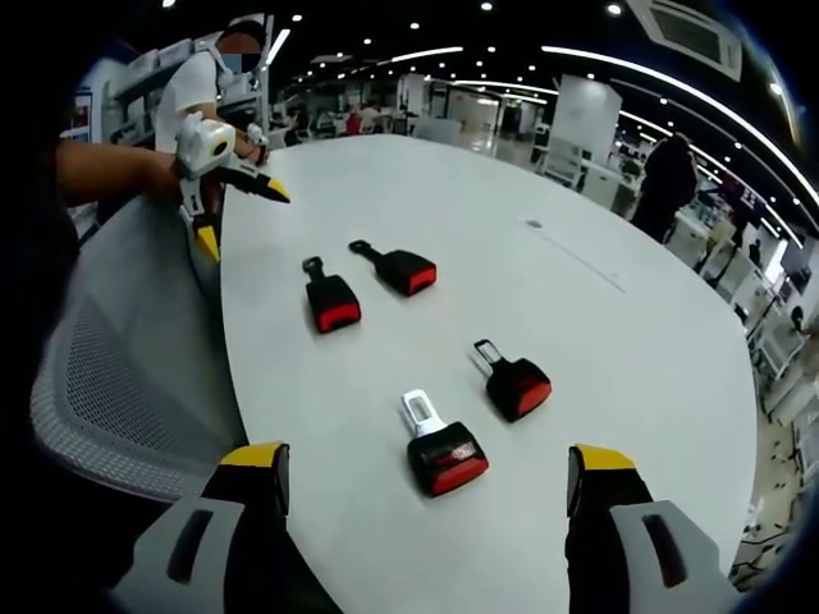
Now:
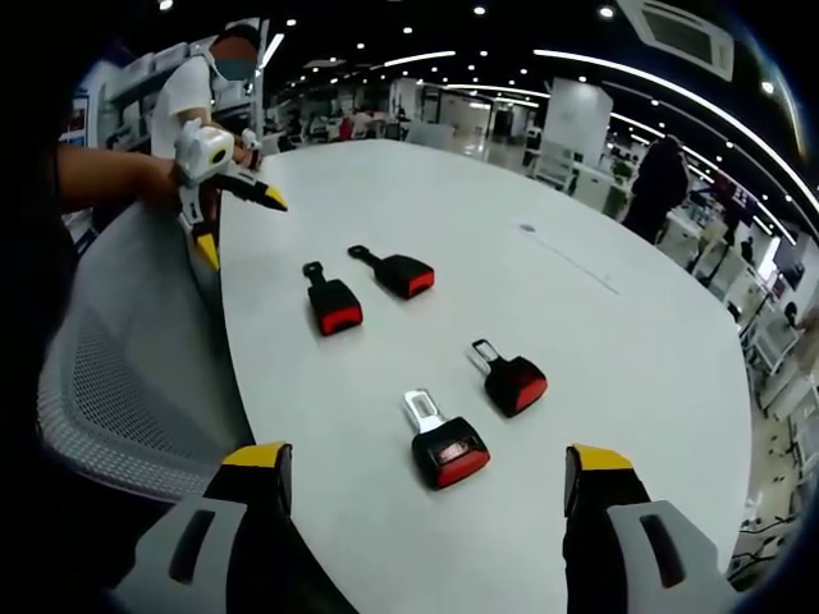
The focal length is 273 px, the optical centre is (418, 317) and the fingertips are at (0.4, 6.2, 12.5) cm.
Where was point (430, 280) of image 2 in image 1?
[432, 277]
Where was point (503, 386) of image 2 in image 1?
[505, 390]
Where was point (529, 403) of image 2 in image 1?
[532, 408]
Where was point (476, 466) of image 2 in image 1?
[474, 473]
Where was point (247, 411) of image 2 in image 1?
[242, 411]
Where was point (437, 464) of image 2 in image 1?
[432, 471]
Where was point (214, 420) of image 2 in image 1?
[213, 417]
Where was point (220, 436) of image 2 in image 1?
[219, 434]
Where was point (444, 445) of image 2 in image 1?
[440, 451]
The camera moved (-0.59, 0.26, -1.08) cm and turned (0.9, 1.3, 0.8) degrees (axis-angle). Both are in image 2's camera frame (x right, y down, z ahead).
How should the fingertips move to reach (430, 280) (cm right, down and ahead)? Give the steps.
Same point in image 1: (432, 277)
Lens distortion: small
With the camera's turn undone = (432, 277) rotated by (-0.9, -1.3, -0.8) degrees = (425, 281)
Parallax in x = 425 - 430 = -5 px, too small to triangulate
Depth by eye: about 35.7 cm
Right of the camera = (x - centre x) * depth / focal length = (430 - 418) * 35.7 / 273 = 1.6 cm
Down from the camera = (y - centre y) * depth / focal length = (280 - 317) * 35.7 / 273 = -4.8 cm
From the fingertips = (right, down, depth) - fingertips = (1.6, -4.8, 35.7) - (0.4, 6.2, 12.5) = (1.2, -11.0, 23.2) cm
If I closed now, would that point be between the fingertips? no
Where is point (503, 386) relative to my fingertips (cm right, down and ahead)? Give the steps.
Same point in image 1: (505, 390)
Lens distortion: small
With the camera's turn undone = (505, 390) rotated by (-0.9, -1.3, -0.8) degrees = (500, 393)
Parallax in y = 393 - 386 = 7 px, too small to triangulate
Depth by eye: about 23.8 cm
Right of the camera: about 7.9 cm
Down from the camera: about 6.4 cm
From the fingertips = (right, down, depth) - fingertips = (7.9, 6.4, 23.8) - (0.4, 6.2, 12.5) = (7.5, 0.2, 11.3) cm
If I closed now, would that point be between the fingertips? no
